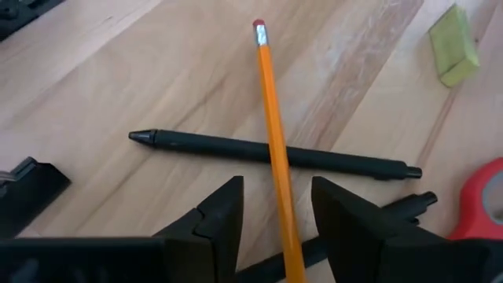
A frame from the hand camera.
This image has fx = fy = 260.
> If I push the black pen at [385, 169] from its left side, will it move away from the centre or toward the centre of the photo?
Away from the centre
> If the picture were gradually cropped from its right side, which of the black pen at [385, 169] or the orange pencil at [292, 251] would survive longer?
The orange pencil
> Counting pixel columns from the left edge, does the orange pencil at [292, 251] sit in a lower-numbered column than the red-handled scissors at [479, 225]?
Yes
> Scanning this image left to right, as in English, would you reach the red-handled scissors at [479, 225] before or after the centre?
After
